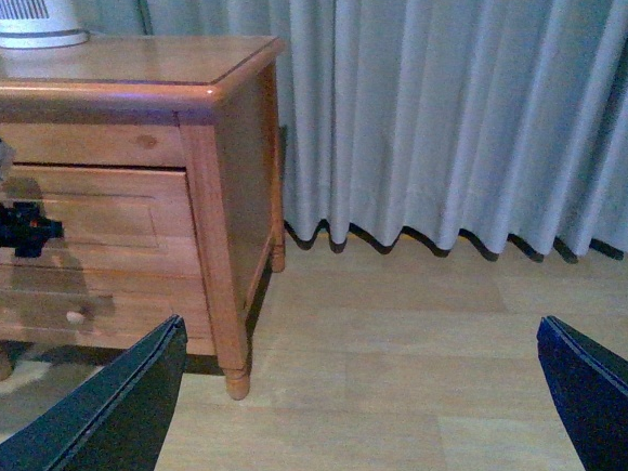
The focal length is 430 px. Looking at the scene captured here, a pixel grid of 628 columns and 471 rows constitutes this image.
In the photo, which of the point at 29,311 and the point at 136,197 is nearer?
the point at 136,197

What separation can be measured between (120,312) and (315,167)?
0.561m

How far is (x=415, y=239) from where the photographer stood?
1.134 m

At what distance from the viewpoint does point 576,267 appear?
40.34 inches

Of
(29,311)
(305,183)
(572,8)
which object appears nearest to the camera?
(29,311)

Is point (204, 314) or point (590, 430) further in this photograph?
point (204, 314)

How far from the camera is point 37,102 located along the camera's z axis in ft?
1.390

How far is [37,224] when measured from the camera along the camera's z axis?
1.411ft

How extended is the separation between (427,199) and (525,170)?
22.3 cm

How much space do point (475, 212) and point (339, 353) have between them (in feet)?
1.571

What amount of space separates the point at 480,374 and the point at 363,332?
226mm

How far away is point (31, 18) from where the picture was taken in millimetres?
641

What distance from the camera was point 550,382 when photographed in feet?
0.313

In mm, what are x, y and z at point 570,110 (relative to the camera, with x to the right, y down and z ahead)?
(520, -253, 856)

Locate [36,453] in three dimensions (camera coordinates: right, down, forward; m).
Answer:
(-0.040, 0.031, 0.063)

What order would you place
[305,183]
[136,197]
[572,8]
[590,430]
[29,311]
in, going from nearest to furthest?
1. [590,430]
2. [136,197]
3. [29,311]
4. [572,8]
5. [305,183]

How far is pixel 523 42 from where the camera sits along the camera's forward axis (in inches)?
31.83

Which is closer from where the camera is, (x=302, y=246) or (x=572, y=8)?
(x=572, y=8)

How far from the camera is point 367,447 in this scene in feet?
2.099

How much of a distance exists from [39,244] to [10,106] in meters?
0.141

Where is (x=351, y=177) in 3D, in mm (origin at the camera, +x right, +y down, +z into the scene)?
(86, -133, 984)

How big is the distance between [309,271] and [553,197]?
57.5 cm

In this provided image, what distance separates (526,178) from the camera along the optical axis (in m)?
0.953
